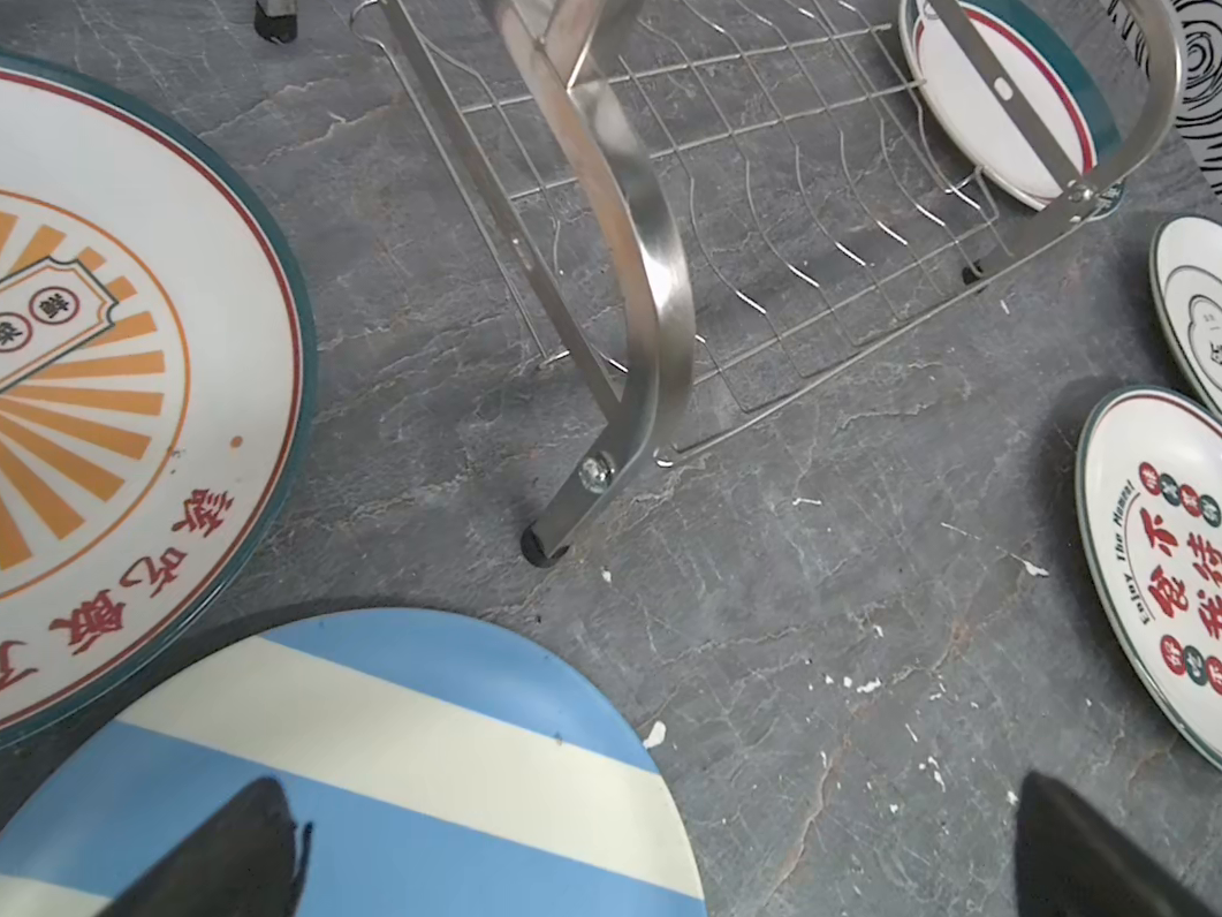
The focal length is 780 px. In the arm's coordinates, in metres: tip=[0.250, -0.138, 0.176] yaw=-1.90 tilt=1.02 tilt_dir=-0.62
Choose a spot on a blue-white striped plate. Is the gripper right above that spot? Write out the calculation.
Blue-white striped plate: pixel (501, 914)
Spot straight below the gripper: (413, 822)
Error right in the picture ≈ 0.028 m
Error up in the picture ≈ -0.022 m
Picture right, in the arm's axes = (cos(yaw), sin(yaw)) = (cos(-1.90), sin(-1.90)) = (-0.323, -0.946)
Picture up, in the arm's axes = (-sin(yaw), cos(yaw)) = (0.946, -0.323)
Move = error right × picture right + error up × picture up = 0.028 × (-0.323, -0.946) + (-0.022) × (0.946, -0.323) = (-0.030, -0.019) m
Target = tip + move = (0.250, -0.138) + (-0.030, -0.019) = (0.220, -0.157) m
Length of the move = √((-0.030)² + (-0.019)²) = 0.036 m
Lined up (within 0.02 m)? 0.036 ≥ 0.02, so no
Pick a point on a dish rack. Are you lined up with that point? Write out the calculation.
Dish rack: pixel (708, 174)
Spot straight below the gripper: (413, 822)
Error right in the picture ≈ 0.110 m
Error up in the picture ≈ 0.271 m
Picture right, in the arm's axes = (cos(yaw), sin(yaw)) = (cos(-1.90), sin(-1.90)) = (-0.323, -0.946)
Picture up, in the arm's axes = (-sin(yaw), cos(yaw)) = (0.946, -0.323)
Move = error right × picture right + error up × picture up = 0.110 × (-0.323, -0.946) + 0.271 × (0.946, -0.323) = (0.221, -0.192) m
Target = tip + move = (0.250, -0.138) + (0.221, -0.192) = (0.471, -0.330) m
Length of the move = √(0.221² + (-0.192)²) = 0.293 m
Lined up (within 0.02 m)? 0.293 ≥ 0.02, so no
